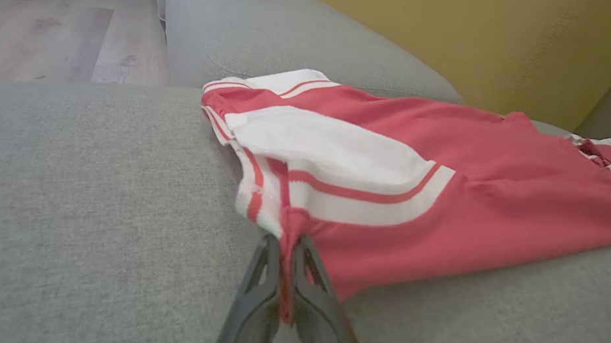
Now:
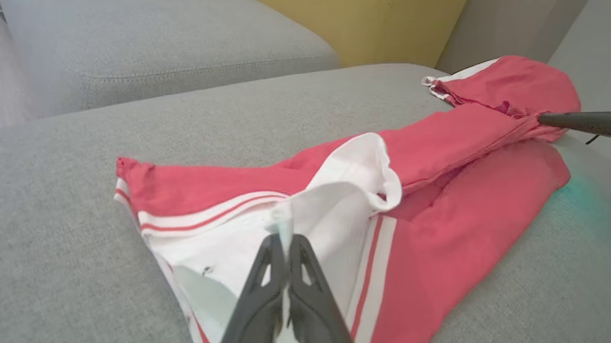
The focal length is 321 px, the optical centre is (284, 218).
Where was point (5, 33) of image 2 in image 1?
[160, 40]
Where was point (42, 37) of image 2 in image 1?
[195, 34]
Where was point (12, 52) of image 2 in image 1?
[162, 54]
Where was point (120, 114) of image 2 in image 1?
hidden
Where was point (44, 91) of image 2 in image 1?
[182, 79]
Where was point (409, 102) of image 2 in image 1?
hidden
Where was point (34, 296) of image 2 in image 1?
[137, 212]
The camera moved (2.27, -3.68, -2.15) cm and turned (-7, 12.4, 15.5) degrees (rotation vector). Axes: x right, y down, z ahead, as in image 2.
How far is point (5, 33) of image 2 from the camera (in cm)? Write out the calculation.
Same point in image 1: (160, 40)
Lens distortion: too large to triangulate
Depth by eye ≈ 126.0 cm
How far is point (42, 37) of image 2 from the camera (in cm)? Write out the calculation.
Same point in image 1: (195, 34)
Lens distortion: too large to triangulate
Depth by eye ≈ 51.3 cm
